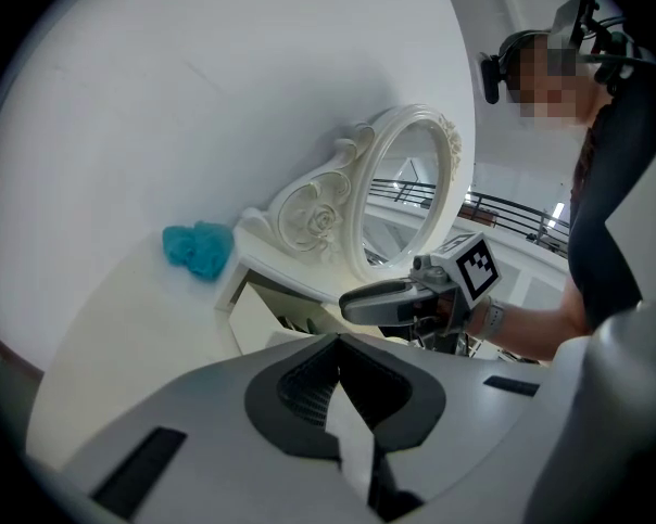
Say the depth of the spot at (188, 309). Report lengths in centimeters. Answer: 16
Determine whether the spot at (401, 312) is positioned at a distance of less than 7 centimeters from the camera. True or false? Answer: false
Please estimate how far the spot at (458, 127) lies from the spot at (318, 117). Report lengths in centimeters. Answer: 64
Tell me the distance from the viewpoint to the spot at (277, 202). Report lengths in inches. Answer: 11
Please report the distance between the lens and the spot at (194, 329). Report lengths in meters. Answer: 0.15
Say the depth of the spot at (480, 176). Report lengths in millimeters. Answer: 2749
